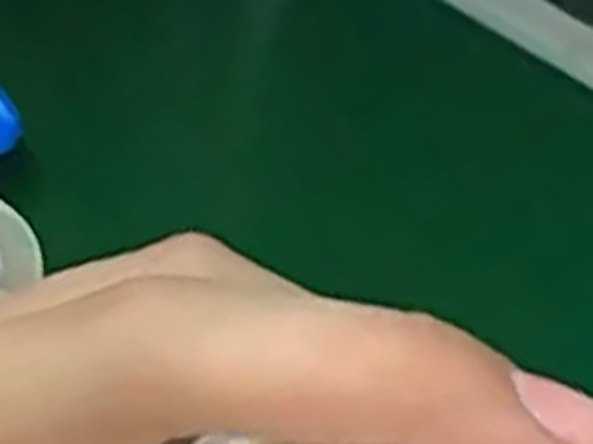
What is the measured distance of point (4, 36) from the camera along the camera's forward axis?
1.079m

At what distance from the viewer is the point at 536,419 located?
14.7 centimetres

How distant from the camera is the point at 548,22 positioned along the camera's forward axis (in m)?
0.930

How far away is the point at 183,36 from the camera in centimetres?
109.7

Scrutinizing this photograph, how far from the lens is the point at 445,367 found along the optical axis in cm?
14.6

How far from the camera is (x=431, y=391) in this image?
14.4 cm

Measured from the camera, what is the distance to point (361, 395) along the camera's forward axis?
5.72 inches

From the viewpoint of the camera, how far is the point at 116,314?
0.147 meters
